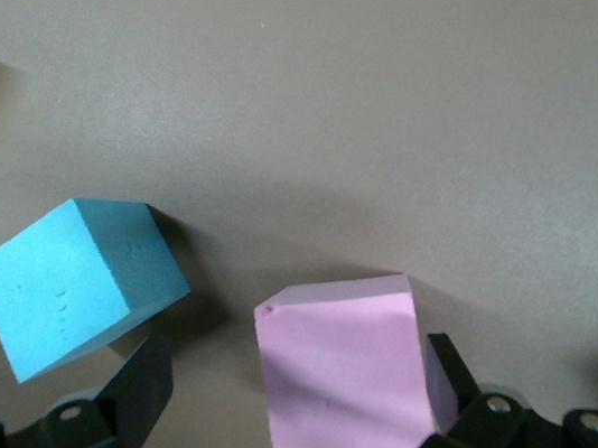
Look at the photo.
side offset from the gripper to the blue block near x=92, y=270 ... 9 cm to the left
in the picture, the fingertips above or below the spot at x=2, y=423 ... above
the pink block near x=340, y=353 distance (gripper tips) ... 2 cm
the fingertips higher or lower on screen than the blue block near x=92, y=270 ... lower
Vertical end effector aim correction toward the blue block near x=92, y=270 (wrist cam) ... up
